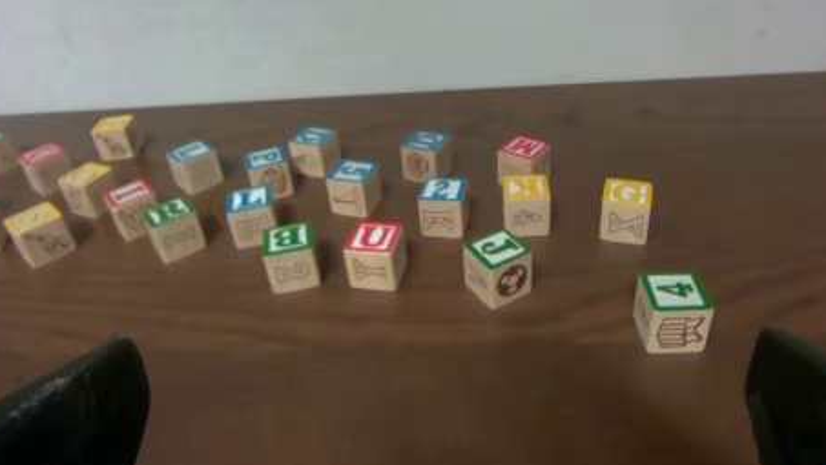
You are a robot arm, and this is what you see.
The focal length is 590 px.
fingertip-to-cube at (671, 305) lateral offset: Right: 117mm
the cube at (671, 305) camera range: 298mm
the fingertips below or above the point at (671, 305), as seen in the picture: Below
